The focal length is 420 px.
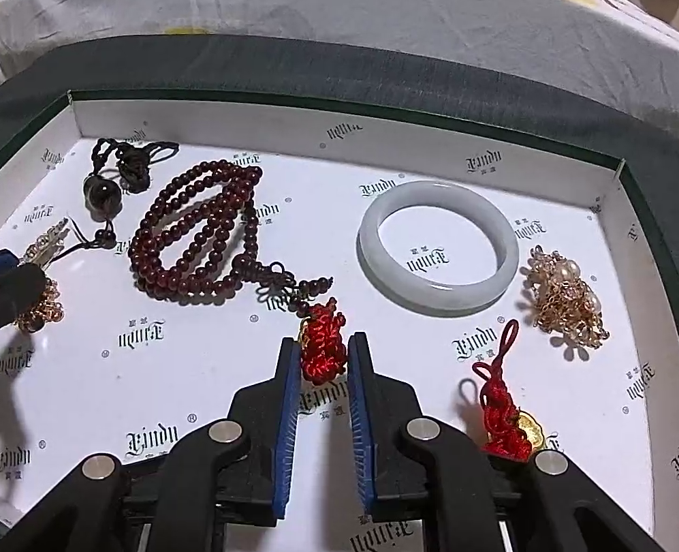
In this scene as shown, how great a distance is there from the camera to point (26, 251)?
162mm

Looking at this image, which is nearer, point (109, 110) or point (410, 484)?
point (410, 484)

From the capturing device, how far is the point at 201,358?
13.8 cm

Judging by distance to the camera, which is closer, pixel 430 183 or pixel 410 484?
pixel 410 484

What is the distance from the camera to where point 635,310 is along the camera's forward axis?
150 mm

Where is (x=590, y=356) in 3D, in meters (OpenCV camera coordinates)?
(0.100, 0.034, 0.143)

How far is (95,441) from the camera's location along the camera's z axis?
11.5cm

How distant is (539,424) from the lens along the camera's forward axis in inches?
4.94

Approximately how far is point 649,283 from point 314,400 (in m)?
0.146

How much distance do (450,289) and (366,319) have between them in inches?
1.33

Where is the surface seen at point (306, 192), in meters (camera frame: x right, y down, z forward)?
(-0.016, -0.039, 0.193)

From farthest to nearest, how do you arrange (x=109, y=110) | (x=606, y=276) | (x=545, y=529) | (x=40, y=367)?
(x=109, y=110) → (x=606, y=276) → (x=40, y=367) → (x=545, y=529)

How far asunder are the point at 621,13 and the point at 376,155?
0.392m

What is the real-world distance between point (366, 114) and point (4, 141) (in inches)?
10.69

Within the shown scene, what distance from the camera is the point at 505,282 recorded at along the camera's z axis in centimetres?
15.7

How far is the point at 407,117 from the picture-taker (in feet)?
0.612

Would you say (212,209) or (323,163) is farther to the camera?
(323,163)

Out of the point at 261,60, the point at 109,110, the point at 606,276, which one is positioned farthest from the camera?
the point at 261,60

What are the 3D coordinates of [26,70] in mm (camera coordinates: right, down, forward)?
(-390, -249, 364)

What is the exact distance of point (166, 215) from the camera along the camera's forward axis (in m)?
0.176

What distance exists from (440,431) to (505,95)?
0.304m

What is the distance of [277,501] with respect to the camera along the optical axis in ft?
0.209

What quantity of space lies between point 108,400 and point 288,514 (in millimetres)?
72
